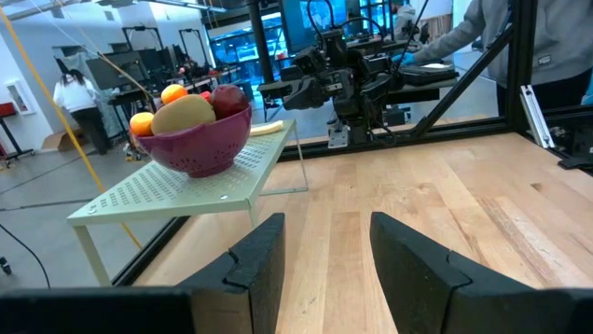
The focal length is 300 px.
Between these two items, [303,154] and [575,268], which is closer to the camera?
[575,268]

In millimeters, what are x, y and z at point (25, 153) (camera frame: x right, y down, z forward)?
(-4401, -218, 4874)

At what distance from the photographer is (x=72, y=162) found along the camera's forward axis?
466.7 centimetres

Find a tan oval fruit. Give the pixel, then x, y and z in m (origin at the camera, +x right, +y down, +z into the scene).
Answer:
[184,113], at (-0.121, -0.058, 0.326)

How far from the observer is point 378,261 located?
96 millimetres

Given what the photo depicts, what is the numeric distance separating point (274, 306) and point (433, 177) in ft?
1.848

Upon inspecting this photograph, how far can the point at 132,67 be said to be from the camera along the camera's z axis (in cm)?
412.6

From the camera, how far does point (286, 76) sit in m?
1.294

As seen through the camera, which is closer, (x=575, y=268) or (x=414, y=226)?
(x=575, y=268)

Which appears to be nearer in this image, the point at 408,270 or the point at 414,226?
the point at 408,270

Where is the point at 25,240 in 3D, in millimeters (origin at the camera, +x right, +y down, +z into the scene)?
(-2348, 636, 2594)

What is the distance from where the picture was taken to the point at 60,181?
3.960 metres

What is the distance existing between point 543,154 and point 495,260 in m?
0.347

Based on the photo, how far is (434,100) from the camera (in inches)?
42.40

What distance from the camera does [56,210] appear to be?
3.113 metres

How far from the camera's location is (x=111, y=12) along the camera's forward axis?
4522mm

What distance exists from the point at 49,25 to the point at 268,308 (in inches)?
237.19

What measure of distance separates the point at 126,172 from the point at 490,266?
4.103m
